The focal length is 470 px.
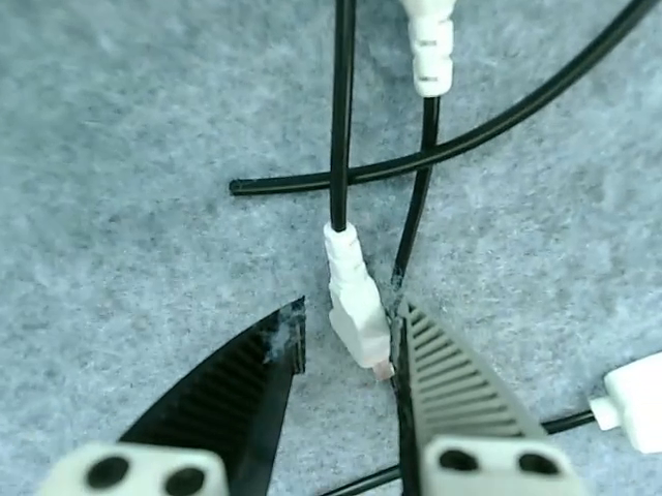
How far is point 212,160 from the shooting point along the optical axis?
0.12 m

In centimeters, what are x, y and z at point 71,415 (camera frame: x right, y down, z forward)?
(-9.4, 6.1, 17.0)

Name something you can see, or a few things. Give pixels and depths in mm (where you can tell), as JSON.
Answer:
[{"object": "small white two-prong plug", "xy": [357, 304], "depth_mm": 119}, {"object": "black cable", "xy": [340, 115]}]

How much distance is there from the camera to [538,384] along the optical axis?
166 millimetres

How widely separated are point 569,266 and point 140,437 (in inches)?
4.71

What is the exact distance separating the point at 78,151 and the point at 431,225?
92 millimetres

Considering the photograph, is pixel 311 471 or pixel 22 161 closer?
pixel 22 161

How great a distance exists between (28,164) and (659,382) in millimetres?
198

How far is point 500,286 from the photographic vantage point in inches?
5.52

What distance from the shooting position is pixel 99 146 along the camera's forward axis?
4.50 inches

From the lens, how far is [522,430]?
0.08 metres

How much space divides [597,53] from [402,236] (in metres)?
0.06

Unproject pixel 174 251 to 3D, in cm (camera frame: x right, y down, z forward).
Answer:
(-4.4, 0.1, 13.1)

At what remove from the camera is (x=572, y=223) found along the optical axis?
0.421ft

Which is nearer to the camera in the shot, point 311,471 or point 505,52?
point 505,52

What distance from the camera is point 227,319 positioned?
14.6cm

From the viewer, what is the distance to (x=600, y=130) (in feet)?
0.37

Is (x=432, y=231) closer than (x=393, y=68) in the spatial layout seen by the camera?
No
